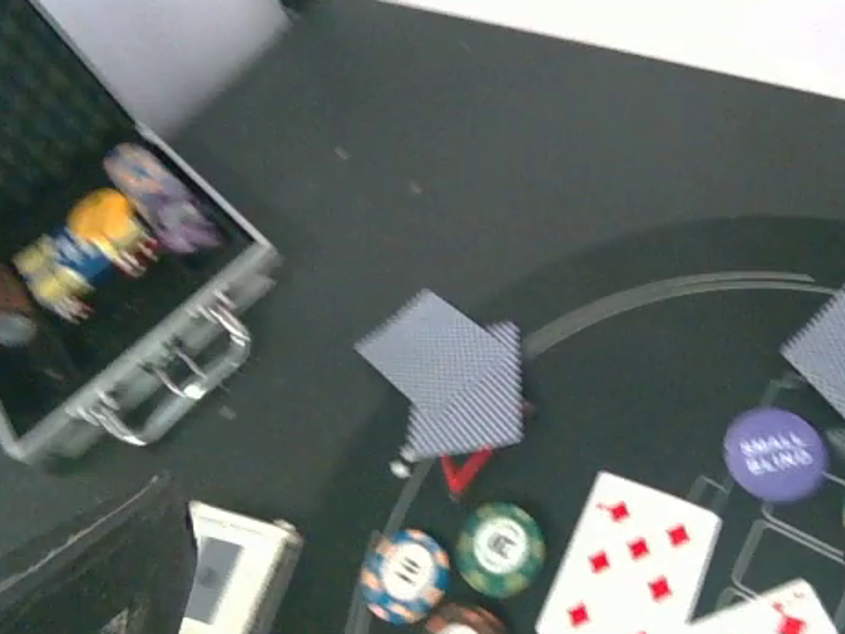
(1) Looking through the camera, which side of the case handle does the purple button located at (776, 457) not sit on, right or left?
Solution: Left
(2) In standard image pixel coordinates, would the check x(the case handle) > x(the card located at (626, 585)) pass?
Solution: No
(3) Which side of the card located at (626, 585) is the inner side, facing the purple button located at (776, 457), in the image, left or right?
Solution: Right
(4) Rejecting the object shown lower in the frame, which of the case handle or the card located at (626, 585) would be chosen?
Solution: The case handle
